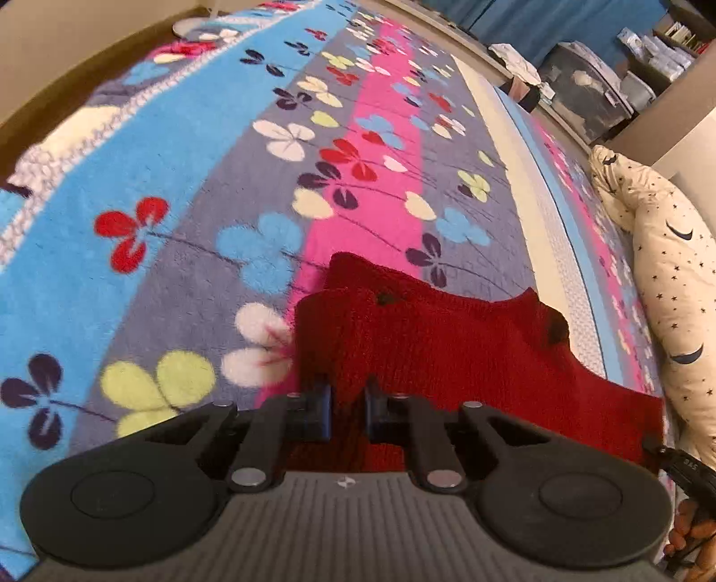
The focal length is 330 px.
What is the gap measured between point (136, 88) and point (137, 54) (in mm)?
115

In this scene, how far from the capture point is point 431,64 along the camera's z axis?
748mm

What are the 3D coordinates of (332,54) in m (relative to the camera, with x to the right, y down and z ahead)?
(-0.028, -0.440, 0.479)

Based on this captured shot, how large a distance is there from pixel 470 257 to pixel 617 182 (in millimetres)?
1309

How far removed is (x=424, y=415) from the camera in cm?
8.9

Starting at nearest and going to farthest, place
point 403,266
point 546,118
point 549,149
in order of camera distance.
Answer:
point 403,266
point 549,149
point 546,118

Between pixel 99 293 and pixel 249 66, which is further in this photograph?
pixel 249 66

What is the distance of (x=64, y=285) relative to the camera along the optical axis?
15.1 cm

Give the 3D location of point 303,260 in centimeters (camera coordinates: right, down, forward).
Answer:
(-3.3, -2.9, 24.7)

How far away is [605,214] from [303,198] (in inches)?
54.40

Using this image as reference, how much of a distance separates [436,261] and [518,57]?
6.550 ft

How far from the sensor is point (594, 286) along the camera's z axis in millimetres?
557

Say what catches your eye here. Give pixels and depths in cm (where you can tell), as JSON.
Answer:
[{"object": "flowered striped blanket", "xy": [188, 188], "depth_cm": 22.6}, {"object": "dark red knitted garment", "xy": [447, 349]}]

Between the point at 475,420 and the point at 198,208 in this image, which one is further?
the point at 198,208

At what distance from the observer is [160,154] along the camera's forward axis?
22.6cm

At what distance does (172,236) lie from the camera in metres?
0.204

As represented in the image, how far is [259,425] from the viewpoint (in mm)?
82

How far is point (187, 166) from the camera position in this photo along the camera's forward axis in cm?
23.4
